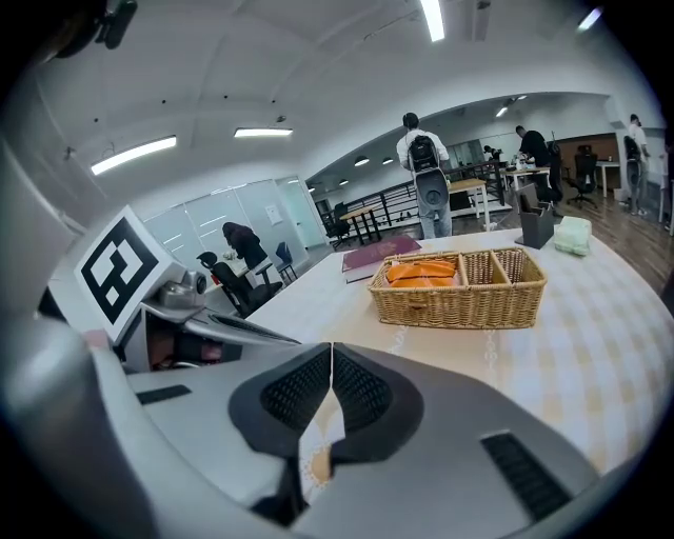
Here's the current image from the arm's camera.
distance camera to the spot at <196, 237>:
2.41 m
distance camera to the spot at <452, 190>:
1.84 m
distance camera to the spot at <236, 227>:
2.15 m
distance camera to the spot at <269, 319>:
0.52 m
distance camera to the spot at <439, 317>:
0.24 m
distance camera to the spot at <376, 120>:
2.69 m
